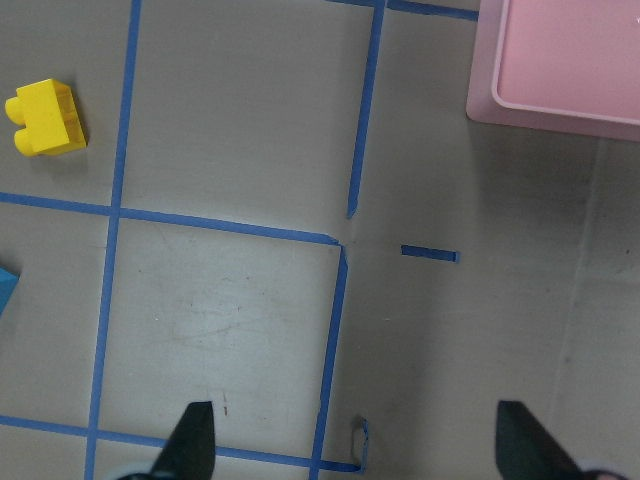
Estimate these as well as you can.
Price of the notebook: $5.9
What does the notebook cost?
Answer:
$5.9
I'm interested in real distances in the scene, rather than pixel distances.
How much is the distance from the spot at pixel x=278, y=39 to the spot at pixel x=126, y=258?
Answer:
27.3 cm
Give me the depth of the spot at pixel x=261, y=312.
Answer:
48.5 cm
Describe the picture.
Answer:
A gripper's two dark fingers are open over a grey surface marked with blue tape lines, with a yellow toy brick, part of a blue object and a pink container around the edges.
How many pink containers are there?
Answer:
There is one pink container.
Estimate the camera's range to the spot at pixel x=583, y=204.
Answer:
47.1 cm
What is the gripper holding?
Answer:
Nothing
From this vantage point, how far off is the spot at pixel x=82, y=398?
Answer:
49.5 cm
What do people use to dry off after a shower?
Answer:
A towel
